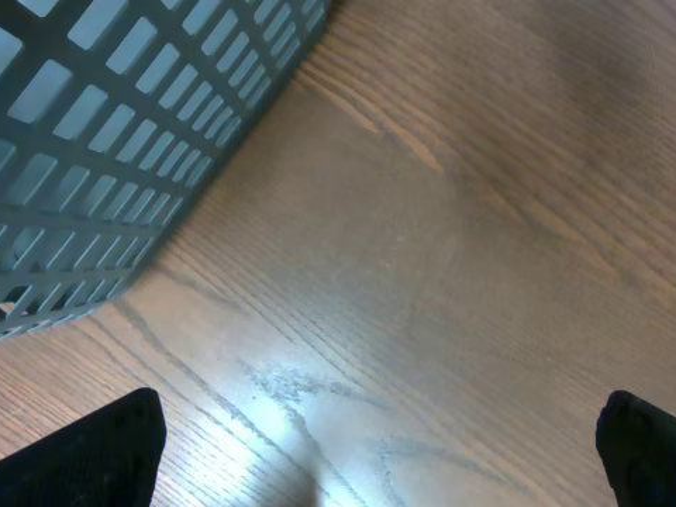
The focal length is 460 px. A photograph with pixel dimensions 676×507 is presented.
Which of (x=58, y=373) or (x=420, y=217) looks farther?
(x=58, y=373)

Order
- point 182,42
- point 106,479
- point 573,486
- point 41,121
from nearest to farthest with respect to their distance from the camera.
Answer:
point 106,479 < point 41,121 < point 182,42 < point 573,486

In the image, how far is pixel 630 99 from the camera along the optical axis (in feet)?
1.143

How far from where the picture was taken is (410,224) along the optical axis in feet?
1.205

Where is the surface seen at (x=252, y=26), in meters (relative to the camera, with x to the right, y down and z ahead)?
(-0.048, -0.131, 0.267)

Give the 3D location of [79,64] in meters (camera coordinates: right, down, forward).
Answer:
(-0.099, -0.073, 0.184)

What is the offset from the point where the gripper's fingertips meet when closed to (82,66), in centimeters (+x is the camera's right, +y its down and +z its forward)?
(-10.7, -10.7, 9.1)

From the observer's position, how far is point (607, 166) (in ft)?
1.143

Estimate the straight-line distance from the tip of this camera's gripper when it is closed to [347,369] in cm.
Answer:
28.0

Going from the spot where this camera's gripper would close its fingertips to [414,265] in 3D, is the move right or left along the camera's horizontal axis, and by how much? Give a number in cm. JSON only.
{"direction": "right", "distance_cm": 5.5}

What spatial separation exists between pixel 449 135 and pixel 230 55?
183 millimetres

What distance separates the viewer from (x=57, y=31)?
0.547ft

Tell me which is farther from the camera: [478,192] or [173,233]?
[173,233]

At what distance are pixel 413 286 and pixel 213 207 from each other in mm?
178

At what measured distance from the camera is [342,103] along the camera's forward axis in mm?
380

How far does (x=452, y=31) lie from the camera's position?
0.371m

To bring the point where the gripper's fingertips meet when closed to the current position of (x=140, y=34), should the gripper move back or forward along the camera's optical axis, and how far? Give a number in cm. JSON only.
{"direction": "forward", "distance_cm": 10.5}

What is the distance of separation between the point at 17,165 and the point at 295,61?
22.7 centimetres

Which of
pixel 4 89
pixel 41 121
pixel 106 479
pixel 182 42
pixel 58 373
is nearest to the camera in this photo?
pixel 106 479

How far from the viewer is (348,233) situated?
374mm

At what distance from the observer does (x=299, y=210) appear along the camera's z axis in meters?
0.380

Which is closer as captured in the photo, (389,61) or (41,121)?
(41,121)

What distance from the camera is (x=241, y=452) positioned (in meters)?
0.377

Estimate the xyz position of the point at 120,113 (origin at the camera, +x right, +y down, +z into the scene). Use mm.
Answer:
(-102, -66, 223)

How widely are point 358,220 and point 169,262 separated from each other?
0.161 metres

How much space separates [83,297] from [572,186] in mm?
372

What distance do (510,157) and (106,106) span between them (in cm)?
28.4
